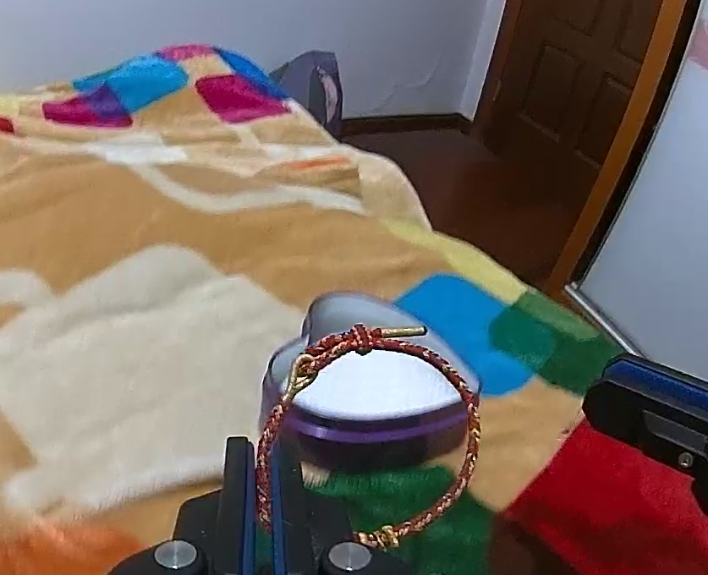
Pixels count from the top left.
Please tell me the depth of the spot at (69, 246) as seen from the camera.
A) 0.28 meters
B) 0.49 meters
A
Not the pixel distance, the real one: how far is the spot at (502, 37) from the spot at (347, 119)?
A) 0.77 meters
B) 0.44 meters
A
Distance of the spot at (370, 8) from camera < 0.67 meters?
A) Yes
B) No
B
